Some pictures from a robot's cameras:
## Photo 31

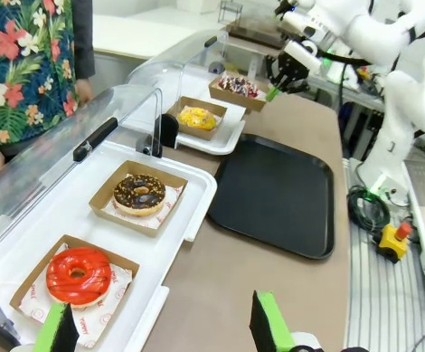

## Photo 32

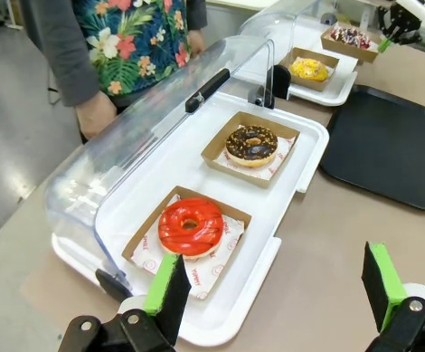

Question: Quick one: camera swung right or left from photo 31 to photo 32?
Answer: Left

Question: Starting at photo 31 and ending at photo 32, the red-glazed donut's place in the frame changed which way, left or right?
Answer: Right

